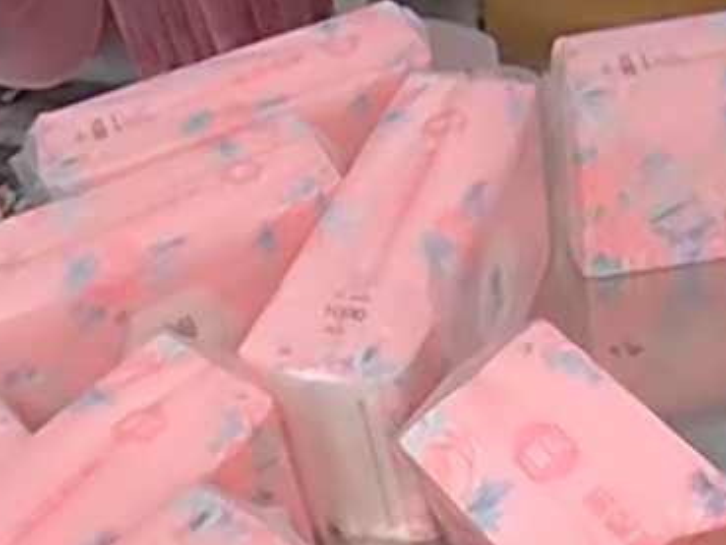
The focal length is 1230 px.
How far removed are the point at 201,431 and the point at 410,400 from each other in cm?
9.8

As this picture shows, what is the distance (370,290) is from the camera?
2.032 feet

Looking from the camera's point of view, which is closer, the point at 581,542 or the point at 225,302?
the point at 581,542

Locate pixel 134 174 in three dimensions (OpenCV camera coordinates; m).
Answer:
(-0.134, -0.058, 0.730)

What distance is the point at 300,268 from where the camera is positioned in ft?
2.12

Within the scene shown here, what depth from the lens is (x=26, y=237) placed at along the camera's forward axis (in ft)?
2.28

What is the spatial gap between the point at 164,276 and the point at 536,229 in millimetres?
234

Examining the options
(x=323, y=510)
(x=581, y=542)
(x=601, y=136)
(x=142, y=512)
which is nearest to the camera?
(x=581, y=542)

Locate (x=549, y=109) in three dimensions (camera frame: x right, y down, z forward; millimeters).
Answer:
(112, -98, 735)

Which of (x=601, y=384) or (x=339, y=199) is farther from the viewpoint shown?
(x=339, y=199)

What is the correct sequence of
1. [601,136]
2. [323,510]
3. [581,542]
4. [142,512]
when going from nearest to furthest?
[581,542], [142,512], [323,510], [601,136]

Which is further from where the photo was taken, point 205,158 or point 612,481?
point 205,158

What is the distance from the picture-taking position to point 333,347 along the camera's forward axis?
598 mm

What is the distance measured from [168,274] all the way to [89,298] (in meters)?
0.04

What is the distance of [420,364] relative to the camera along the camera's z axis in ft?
1.90

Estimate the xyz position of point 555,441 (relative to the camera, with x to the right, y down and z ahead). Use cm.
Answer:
(8.0, 7.0, 50.5)

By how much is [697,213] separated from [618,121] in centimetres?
9.2

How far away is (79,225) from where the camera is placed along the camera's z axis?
698mm

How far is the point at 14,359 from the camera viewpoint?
0.69 m

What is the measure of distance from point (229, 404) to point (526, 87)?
28.2cm

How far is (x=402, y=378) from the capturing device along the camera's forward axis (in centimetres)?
57.6

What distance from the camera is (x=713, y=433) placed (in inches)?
32.52

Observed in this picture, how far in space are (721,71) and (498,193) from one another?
6.26 inches
